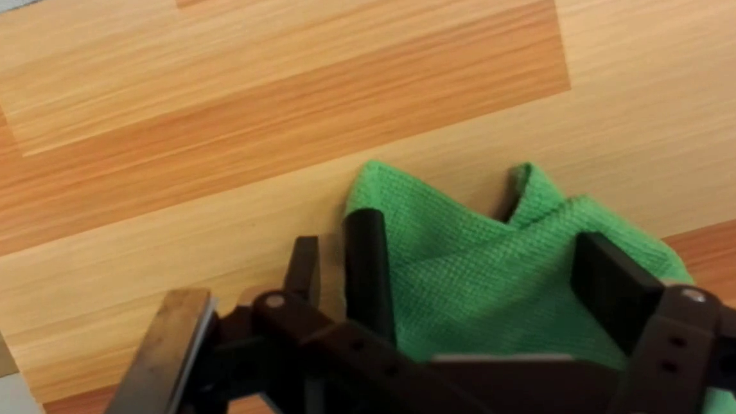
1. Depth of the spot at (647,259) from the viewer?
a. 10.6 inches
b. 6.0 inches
b
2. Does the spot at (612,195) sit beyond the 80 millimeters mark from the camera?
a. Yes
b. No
a
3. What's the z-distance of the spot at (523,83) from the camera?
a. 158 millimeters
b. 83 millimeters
a
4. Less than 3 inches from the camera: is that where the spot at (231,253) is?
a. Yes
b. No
b
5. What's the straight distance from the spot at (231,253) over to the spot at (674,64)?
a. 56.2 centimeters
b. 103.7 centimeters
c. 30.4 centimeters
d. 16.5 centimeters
d
